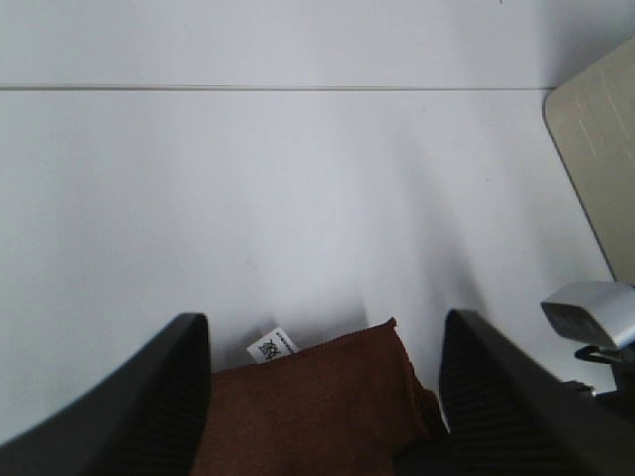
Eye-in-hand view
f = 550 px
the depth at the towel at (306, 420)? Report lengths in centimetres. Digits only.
31.9

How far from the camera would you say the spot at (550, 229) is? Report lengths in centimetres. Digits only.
49.7

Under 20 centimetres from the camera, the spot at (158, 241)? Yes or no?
No.

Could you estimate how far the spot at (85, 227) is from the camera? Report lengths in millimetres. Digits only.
328

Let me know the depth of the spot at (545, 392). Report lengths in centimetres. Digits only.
8.5

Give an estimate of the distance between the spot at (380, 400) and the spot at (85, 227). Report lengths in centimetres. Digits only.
20.4

